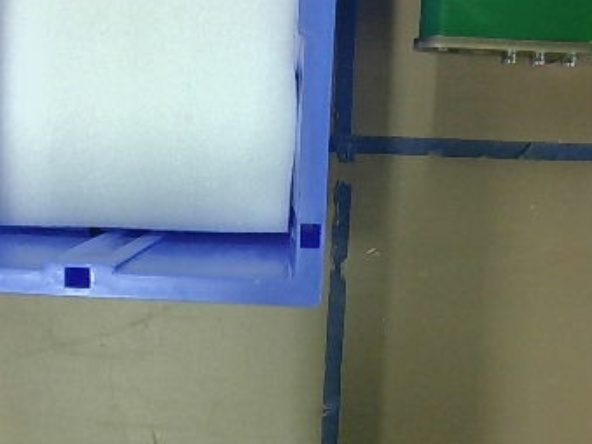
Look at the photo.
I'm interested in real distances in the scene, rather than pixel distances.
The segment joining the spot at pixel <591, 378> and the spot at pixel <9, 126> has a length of 354 mm.
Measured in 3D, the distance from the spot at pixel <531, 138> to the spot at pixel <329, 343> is 163 mm.
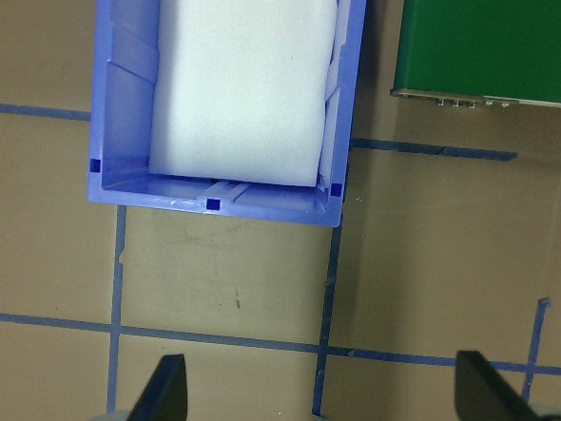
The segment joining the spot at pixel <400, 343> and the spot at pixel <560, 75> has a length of 314 mm.
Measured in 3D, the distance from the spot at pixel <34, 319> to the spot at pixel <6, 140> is 207 mm.
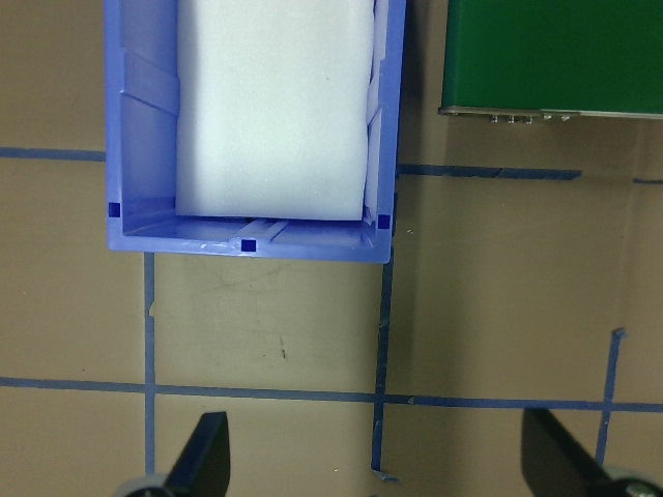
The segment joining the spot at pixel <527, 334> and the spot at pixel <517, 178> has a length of 158 mm.
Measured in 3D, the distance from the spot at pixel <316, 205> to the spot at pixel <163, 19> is 197 mm.
